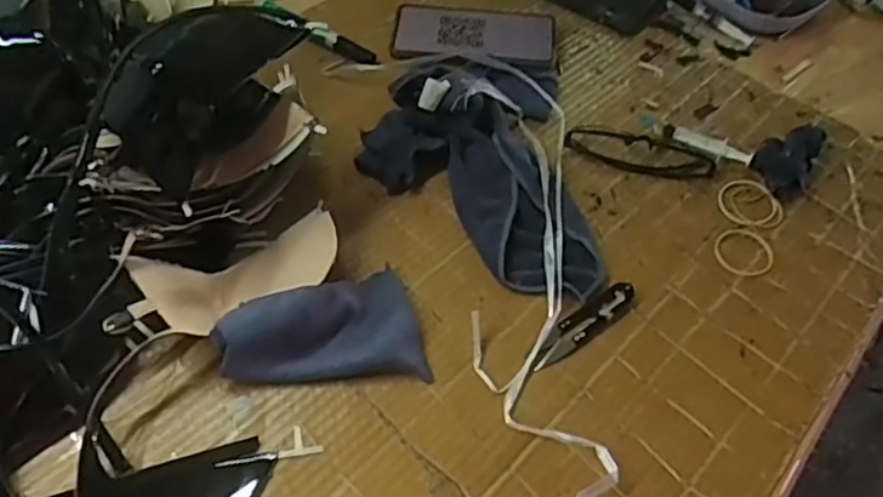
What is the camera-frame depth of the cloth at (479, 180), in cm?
59.6
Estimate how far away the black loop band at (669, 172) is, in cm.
63.9
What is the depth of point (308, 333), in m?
0.482
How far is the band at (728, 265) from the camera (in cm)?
58.7
